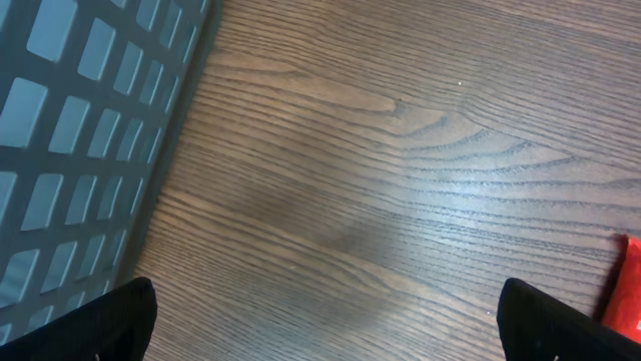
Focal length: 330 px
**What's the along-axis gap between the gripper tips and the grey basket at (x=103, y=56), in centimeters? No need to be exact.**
Around 9 cm forward.

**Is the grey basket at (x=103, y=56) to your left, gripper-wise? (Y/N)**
Y

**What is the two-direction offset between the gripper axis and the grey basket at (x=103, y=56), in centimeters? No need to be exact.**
The gripper should go 10 cm left and 6 cm up.

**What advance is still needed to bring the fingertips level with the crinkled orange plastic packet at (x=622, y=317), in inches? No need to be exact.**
Something like 3 in.

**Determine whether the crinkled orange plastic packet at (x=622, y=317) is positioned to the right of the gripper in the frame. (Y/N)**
Y

